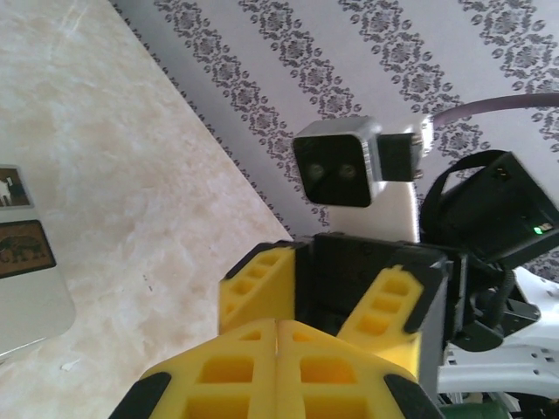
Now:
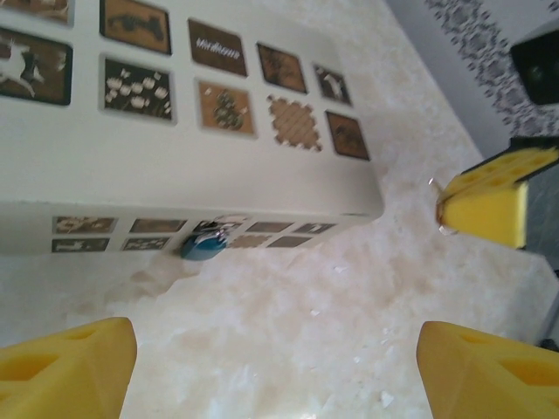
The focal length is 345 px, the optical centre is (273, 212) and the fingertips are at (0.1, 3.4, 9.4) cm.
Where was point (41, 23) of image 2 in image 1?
out of view
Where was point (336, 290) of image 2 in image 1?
[65, 391]
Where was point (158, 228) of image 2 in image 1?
out of view
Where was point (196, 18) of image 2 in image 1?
out of view
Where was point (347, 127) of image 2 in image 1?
[16, 237]
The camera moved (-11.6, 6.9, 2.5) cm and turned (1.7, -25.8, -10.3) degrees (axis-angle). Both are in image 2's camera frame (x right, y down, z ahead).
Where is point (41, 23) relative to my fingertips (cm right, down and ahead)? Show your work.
Match in image 1: out of view, so can't triangulate
Depth by eye ≈ 16.6 cm
Right of the camera ≈ -11.3 cm
Down from the camera ≈ -9.2 cm
From the fingertips = (right, down, depth) - fingertips = (-11.3, -9.2, 16.6) - (0.1, 3.4, 9.4) = (-11.4, -12.6, 7.2) cm
Between the fingers? no
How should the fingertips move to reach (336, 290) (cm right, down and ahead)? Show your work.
Match in image 1: (65, 391)
Lens distortion: small
Without the rotation = (65, 391) rotated by (-1.7, 25.8, 10.3) degrees = (215, 353)
Disparity in x = 215 - 336 = -121 px
Pixels from centre = 215 - 273 = -58 px
Depth = (focal length × move right - pixels from centre × move ahead) / disparity = (345 × (-11.6) - (-58) × 2.5) / (-121) = (-4002 - (-145)) / (-121) = -3857 / (-121) = 31.9 cm
Right of the camera = (x - centre x) × depth / focal length = (336 - 273) × 31.9 / 345 = 5.8 cm
Down from the camera = (y - centre y) × depth / focal length = (290 - 212) × 31.9 / 345 = 7.2 cm
From the fingertips = (right, down, depth) - fingertips = (5.8, 7.2, 31.9) - (0.1, 3.4, 9.4) = (5.7, 3.8, 22.5) cm
Between the fingers? no
